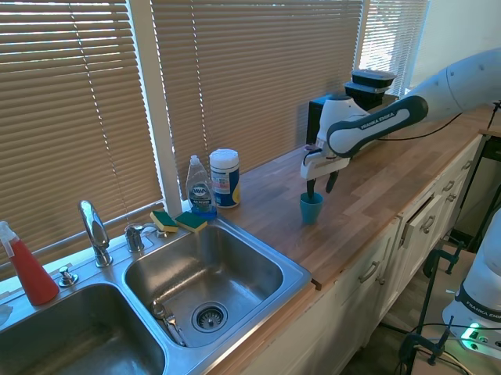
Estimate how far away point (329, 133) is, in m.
0.844
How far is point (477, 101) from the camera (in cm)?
66.0
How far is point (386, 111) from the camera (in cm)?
74.0
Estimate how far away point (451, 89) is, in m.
0.673
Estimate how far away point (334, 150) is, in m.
0.845
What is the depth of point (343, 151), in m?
0.831
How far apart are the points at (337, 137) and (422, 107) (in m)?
0.202
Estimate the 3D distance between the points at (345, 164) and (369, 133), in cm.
29.7
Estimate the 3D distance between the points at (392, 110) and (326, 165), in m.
0.311
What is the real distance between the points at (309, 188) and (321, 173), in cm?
6.8
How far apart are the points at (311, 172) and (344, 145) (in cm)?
18.4
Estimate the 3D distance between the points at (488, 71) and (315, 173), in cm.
49.6
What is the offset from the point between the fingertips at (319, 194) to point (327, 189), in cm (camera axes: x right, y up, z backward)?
3.2, 1.6, -1.7
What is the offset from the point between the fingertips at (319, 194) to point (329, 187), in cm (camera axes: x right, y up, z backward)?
3.5, 2.2, -0.8
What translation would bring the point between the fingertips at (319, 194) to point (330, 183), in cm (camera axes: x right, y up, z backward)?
3.7, 3.6, 0.3
